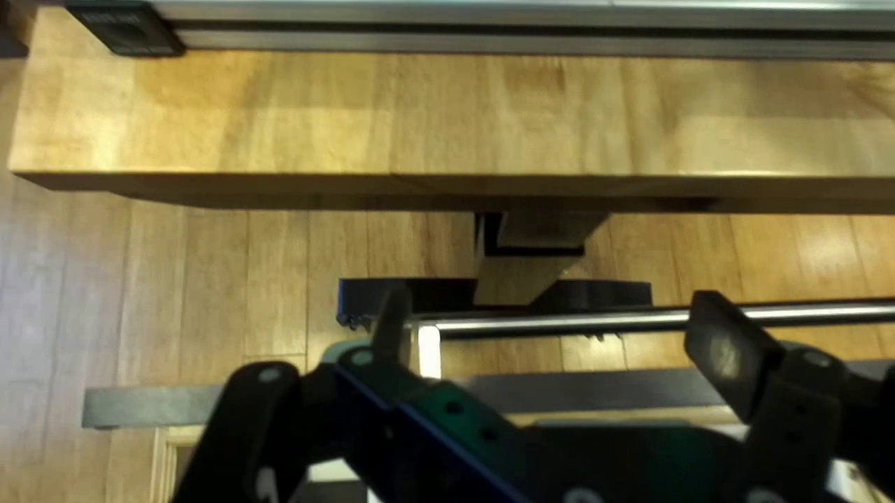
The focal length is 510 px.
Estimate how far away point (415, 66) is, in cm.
26.9
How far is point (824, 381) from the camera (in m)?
0.107
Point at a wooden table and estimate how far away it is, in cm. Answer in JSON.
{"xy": [419, 119], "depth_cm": 26.3}
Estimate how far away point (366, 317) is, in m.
1.030
